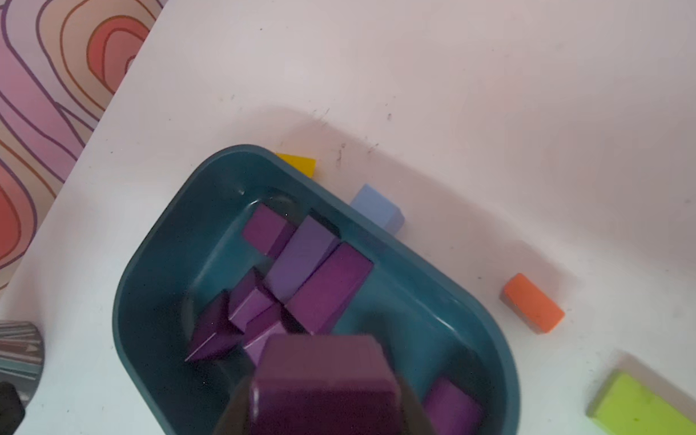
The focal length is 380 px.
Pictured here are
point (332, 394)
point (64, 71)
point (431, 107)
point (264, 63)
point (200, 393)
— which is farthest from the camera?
point (64, 71)

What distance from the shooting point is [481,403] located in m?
0.230

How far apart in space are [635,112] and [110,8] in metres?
0.562

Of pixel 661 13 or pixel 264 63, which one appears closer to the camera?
pixel 661 13

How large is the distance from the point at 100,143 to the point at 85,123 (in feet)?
0.296

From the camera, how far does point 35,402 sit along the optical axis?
1.143 ft

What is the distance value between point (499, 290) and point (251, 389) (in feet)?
0.720

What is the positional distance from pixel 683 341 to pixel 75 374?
45.1 cm

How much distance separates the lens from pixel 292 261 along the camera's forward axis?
0.958 feet

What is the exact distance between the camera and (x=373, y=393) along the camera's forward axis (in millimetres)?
76

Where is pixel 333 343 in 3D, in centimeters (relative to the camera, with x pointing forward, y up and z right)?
(9.6, -2.8, -0.4)

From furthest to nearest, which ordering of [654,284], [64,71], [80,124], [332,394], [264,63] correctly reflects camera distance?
1. [80,124]
2. [64,71]
3. [264,63]
4. [654,284]
5. [332,394]

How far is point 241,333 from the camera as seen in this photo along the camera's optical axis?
0.930ft

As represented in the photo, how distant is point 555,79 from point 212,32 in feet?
1.137

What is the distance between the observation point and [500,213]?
0.277 meters

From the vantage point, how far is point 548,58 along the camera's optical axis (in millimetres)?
295

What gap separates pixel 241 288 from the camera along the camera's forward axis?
0.297m

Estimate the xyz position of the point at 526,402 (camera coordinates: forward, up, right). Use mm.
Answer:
(246, -101, 104)

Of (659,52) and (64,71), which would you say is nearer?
(659,52)

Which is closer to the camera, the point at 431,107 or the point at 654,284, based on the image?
the point at 654,284

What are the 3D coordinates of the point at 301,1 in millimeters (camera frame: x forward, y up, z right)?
(384, 213, -50)

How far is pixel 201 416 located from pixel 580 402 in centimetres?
22.8

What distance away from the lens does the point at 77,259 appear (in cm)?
37.9
